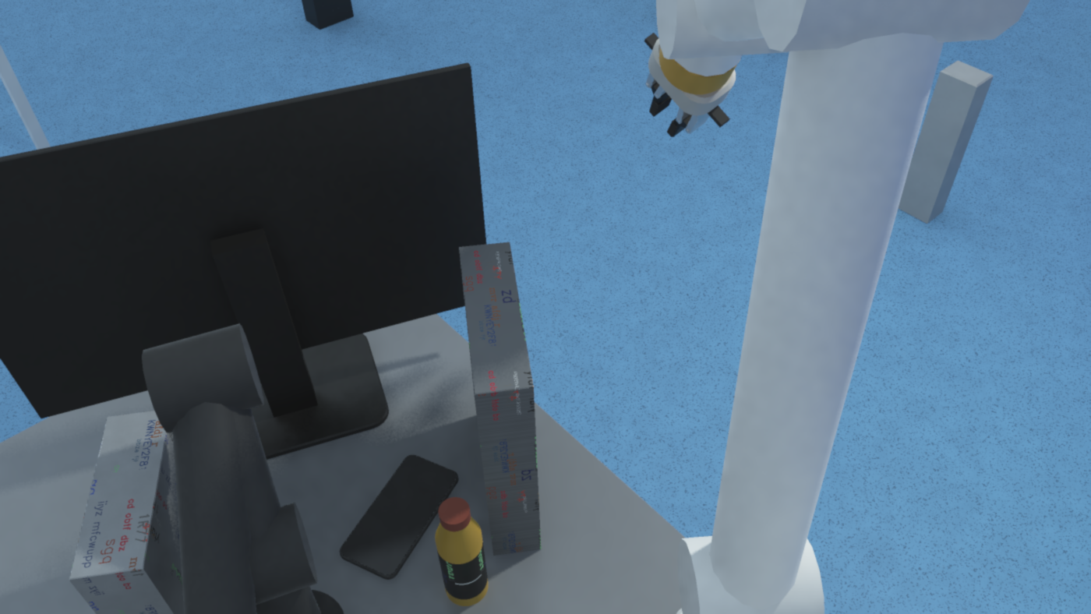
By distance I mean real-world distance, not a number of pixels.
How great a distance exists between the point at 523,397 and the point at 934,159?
6.911ft

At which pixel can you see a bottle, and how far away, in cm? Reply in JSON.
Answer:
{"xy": [460, 553], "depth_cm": 87.4}

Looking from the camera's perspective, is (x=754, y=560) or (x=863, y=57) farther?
(x=754, y=560)

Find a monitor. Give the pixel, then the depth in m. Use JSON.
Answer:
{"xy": [244, 247], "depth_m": 0.934}

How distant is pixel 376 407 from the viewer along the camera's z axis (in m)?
1.126

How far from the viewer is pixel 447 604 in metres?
0.950

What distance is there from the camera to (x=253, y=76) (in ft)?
10.883

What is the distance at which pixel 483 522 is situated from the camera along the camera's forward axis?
101.8cm

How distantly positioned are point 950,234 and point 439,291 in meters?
2.010

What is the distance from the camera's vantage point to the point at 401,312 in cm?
111.0

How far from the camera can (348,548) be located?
98.9cm

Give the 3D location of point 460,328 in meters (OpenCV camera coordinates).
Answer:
(-0.227, 0.057, 2.392)

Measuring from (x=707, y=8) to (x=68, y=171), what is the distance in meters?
0.599

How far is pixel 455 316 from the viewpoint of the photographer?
7.951ft

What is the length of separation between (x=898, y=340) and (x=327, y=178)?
1811 mm

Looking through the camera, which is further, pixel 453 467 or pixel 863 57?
pixel 453 467

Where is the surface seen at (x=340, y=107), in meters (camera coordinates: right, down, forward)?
(-0.203, -0.198, 0.894)

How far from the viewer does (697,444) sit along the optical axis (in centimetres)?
211.2

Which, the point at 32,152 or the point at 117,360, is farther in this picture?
the point at 117,360
